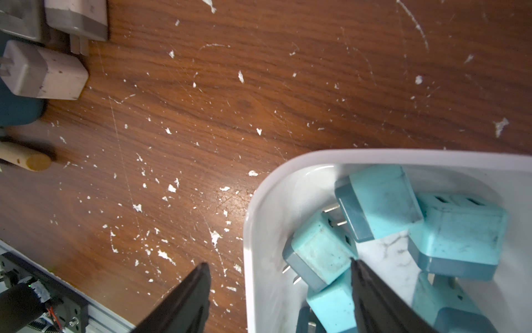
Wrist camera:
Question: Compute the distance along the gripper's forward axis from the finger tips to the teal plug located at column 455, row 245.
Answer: 2.1 centimetres

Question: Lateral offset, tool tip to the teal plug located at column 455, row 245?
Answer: 11.4 centimetres right

